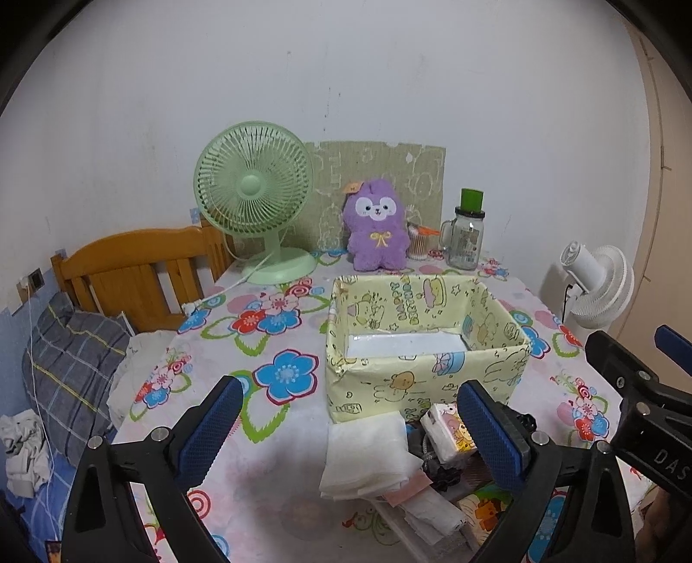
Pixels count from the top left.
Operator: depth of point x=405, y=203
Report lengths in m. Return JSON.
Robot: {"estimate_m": 0.640}
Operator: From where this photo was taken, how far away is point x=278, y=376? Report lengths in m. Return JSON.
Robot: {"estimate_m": 0.322}
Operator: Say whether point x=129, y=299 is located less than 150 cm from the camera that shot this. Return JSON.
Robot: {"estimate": true}
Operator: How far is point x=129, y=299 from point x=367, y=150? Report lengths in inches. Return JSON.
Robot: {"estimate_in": 35.4}
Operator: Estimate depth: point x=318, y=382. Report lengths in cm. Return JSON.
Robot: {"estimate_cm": 31.4}
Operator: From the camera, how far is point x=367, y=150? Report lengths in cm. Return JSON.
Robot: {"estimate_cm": 57.0}
